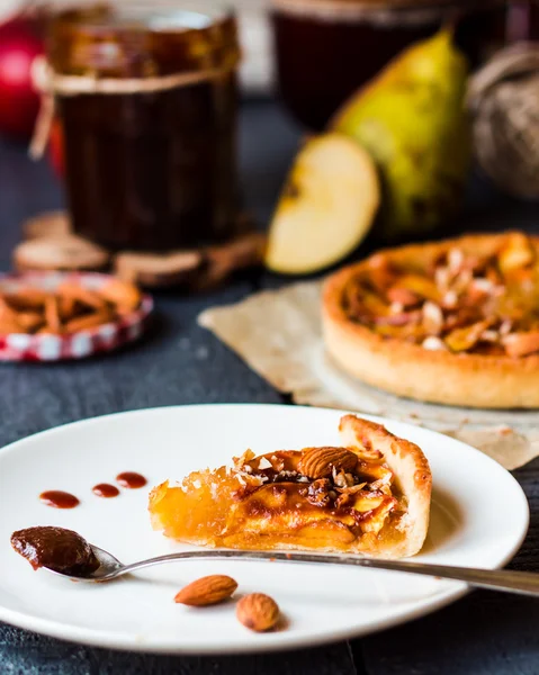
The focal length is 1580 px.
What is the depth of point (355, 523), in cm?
54.7
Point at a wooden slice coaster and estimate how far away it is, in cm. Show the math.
Location: (138, 263)
Edge pixels: (15, 250), (260, 263)
Apparent span = sqrt((260 - 15)^2 + (263 - 250)^2) = 245 px
True span: about 12.5 cm
Depth = focal length * true span / apparent span = 1580 * 12.5 / 245 = 80.6 cm
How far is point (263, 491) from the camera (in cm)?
55.8
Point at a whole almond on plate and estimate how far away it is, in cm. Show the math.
Location: (207, 591)
Edge pixels: (174, 600), (236, 582)
Apparent span = sqrt((236 - 174)^2 + (600 - 582)^2) = 65 px
True span: about 2.1 cm
Depth = focal length * true span / apparent span = 1580 * 2.1 / 65 = 51.0 cm
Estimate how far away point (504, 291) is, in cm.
72.7
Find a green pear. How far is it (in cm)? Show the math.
Location: (414, 135)
Edge pixels: (410, 236), (419, 43)
Apparent span = sqrt((419 - 410)^2 + (236 - 43)^2) = 193 px
True span: about 10.2 cm
Depth = focal length * true span / apparent span = 1580 * 10.2 / 193 = 83.5 cm
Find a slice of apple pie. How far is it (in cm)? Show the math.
Location: (307, 498)
Edge pixels: (150, 512), (429, 487)
Apparent span = sqrt((429 - 150)^2 + (512 - 487)^2) = 280 px
True span: about 9.8 cm
Depth = focal length * true span / apparent span = 1580 * 9.8 / 280 = 55.3 cm
